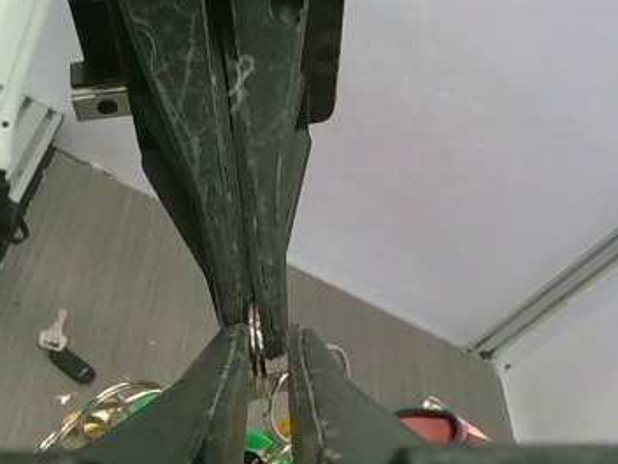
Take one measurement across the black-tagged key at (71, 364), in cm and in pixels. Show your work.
Physical size ≈ 4.4 cm
Endpoints: (55, 351), (92, 381)
Size in the image = sqrt((92 - 55)^2 + (381 - 351)^2) = 48 px
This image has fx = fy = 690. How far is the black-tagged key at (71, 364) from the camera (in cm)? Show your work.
Distance = focal length * physical size / size in the image = 690 * 4.4 / 48 = 63.3 cm
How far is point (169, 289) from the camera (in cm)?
78.1
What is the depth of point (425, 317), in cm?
106.9
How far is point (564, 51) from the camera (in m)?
0.782
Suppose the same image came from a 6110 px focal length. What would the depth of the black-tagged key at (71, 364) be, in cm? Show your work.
Distance = focal length * physical size / size in the image = 6110 * 4.4 / 48 = 560.1 cm
